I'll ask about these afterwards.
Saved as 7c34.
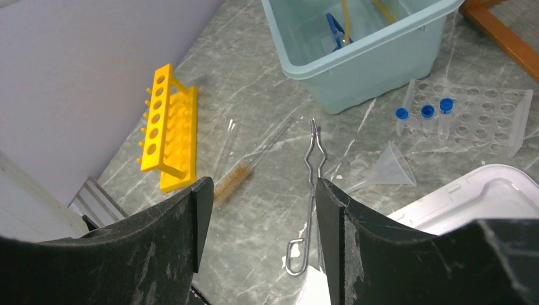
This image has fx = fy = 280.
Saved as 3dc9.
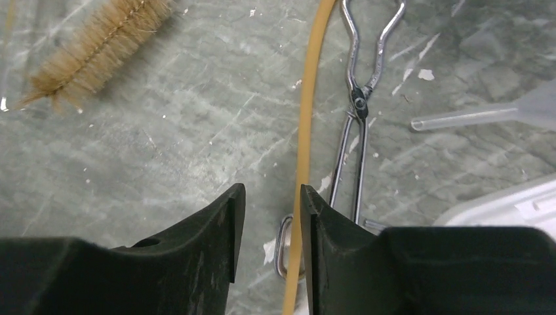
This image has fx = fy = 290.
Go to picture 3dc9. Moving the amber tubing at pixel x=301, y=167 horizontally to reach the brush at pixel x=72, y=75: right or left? left
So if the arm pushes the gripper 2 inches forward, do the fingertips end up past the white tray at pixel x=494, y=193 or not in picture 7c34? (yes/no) No
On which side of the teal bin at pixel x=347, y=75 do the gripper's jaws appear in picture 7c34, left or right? left
